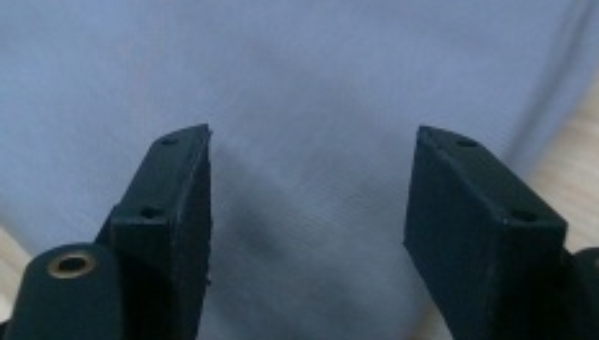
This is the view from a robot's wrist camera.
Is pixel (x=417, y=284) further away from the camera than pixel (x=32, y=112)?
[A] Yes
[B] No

[B]

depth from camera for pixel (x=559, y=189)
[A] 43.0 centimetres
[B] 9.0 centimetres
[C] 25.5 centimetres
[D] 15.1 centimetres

[D]

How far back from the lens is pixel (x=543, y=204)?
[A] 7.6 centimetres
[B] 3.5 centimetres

[A]

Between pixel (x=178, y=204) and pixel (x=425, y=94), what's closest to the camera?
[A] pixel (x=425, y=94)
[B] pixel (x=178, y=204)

[B]

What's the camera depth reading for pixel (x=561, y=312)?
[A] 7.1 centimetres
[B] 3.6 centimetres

[A]

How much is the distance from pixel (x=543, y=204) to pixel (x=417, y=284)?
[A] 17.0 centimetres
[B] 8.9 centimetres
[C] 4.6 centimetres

[C]

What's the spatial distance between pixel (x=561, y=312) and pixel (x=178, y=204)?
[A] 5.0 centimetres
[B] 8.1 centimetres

[A]

